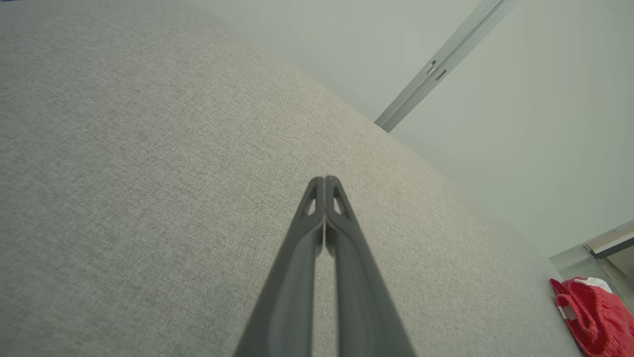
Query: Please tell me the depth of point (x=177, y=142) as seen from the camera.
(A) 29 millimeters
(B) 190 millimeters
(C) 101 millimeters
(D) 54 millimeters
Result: B
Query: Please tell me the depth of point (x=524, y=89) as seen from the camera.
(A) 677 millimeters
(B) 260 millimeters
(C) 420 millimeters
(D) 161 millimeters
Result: A
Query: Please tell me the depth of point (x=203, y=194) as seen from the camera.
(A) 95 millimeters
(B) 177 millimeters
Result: B
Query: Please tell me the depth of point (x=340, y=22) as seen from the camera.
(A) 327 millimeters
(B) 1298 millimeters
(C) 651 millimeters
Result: C
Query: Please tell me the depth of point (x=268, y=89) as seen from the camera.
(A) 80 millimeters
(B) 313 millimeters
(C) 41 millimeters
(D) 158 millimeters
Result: B
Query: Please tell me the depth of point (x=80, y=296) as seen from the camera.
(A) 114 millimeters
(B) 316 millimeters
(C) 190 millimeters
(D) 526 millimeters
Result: A
